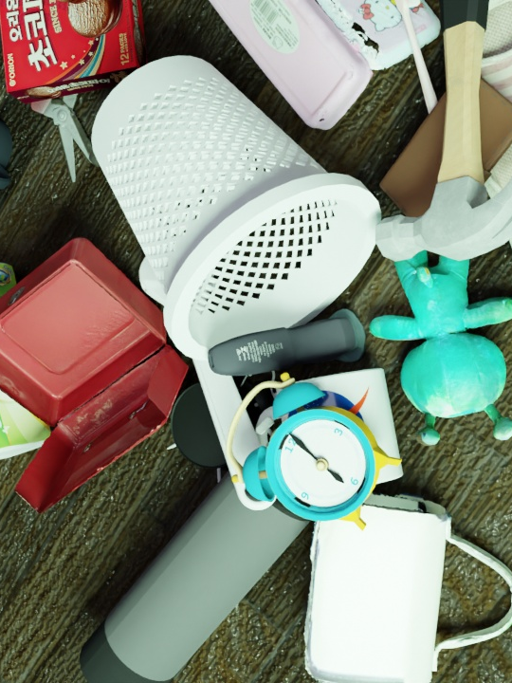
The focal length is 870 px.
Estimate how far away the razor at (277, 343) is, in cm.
73.3
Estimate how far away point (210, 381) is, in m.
0.75
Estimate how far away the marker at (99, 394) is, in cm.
86.1
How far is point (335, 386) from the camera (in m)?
0.69
